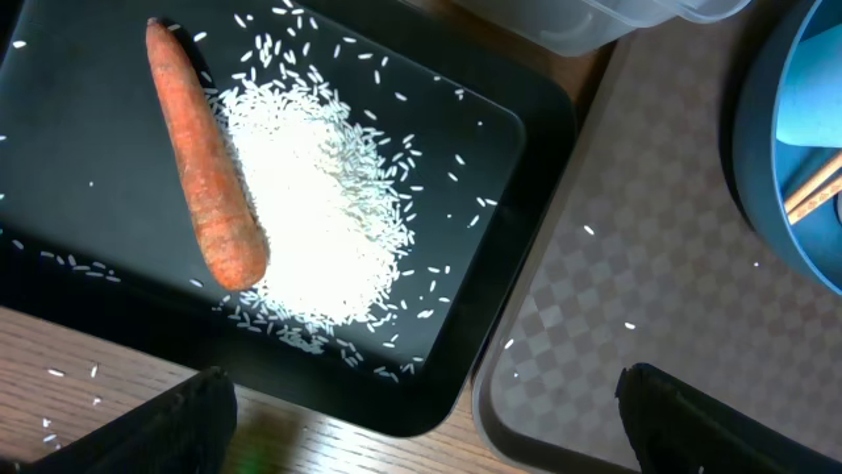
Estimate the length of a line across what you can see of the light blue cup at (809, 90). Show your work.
Actual span ≈ 5.5 cm
Endpoints: (809, 40), (809, 145)
Apparent span = 145 − 40 = 105 px
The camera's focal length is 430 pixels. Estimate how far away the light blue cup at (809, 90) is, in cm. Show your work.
Distance = focal length × actual span / apparent span = 430 × 5.5 / 105 = 22.5 cm
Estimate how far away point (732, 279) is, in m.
0.266
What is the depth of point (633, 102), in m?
0.242
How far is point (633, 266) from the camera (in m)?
0.256
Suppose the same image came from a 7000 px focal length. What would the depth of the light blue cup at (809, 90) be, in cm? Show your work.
Distance = focal length × actual span / apparent span = 7000 × 5.5 / 105 = 366.7 cm
